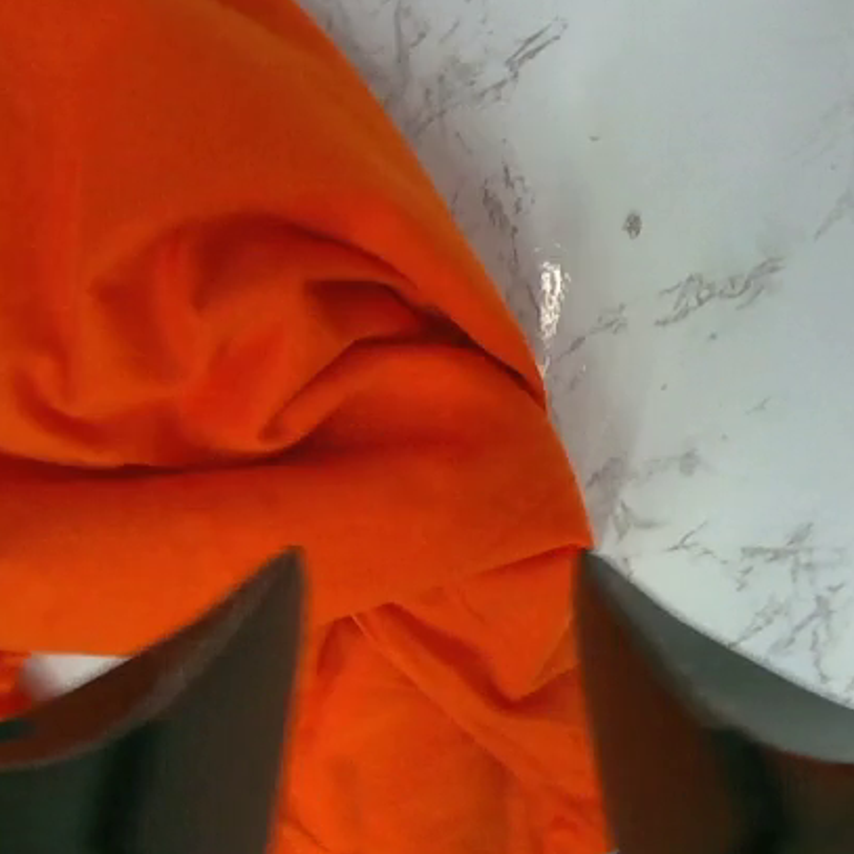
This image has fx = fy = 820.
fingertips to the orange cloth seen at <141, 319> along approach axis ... 8 centimeters.
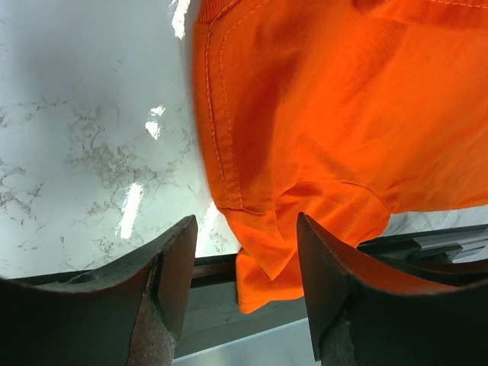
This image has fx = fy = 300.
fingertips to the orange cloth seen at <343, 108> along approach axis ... 7 centimeters.
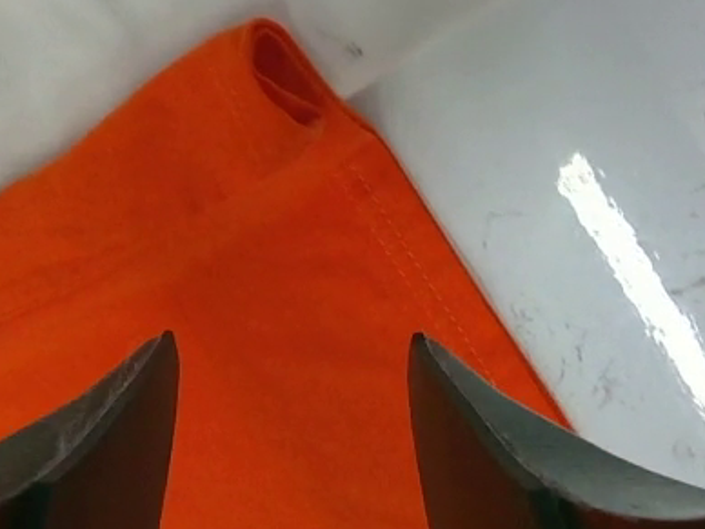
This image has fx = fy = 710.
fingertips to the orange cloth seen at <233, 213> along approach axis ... 7 centimeters.
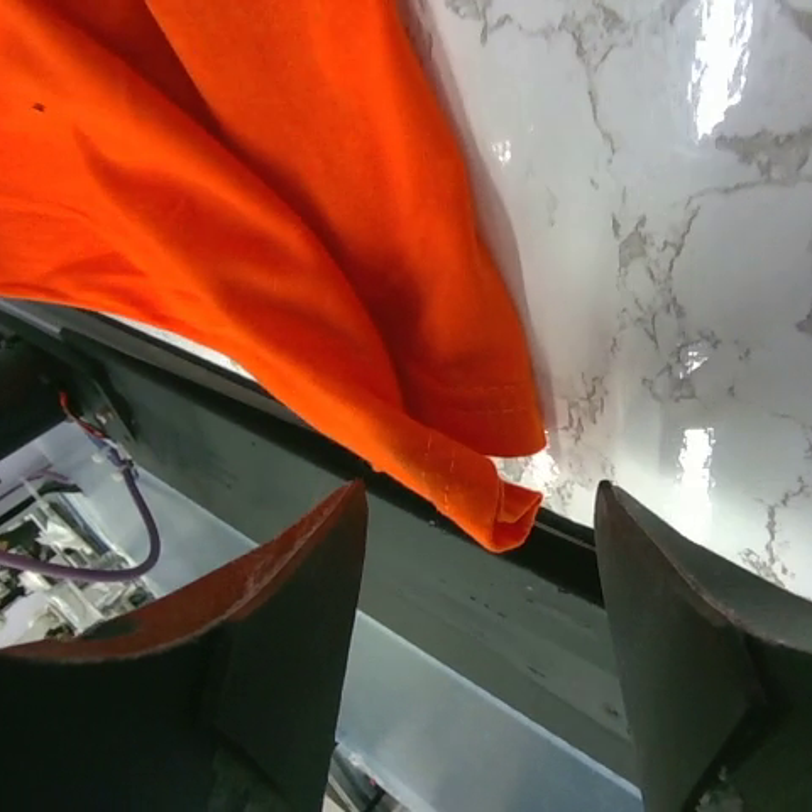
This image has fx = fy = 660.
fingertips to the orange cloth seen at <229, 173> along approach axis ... 6 centimeters.
